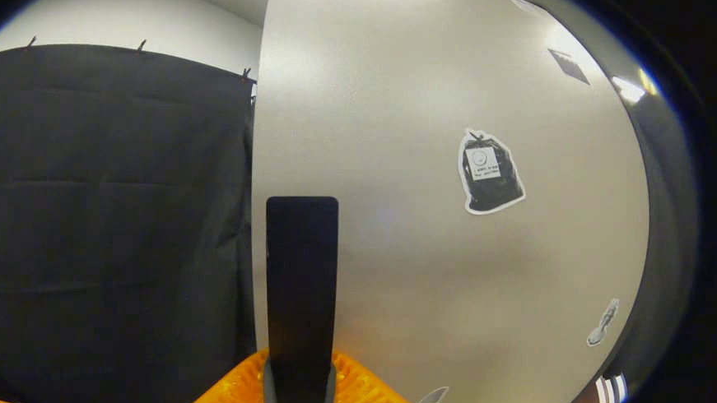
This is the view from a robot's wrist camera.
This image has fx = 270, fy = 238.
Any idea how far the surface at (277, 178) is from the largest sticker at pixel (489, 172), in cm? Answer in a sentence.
The largest sticker at pixel (489, 172) lies at a distance from the surface at (277, 178) of about 12.1 centimetres.
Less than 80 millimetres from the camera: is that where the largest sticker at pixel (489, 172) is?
No.
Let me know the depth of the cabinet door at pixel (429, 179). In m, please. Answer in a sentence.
In camera coordinates, the cabinet door at pixel (429, 179) has a depth of 0.142 metres.
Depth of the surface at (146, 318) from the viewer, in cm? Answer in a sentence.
In camera coordinates, the surface at (146, 318) has a depth of 46.7 centimetres.
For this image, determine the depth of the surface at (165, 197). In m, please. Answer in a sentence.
From where the picture was taken, the surface at (165, 197) is about 0.565 metres away.
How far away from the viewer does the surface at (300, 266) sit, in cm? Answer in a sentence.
The distance between the lens and the surface at (300, 266) is 10.6 centimetres.
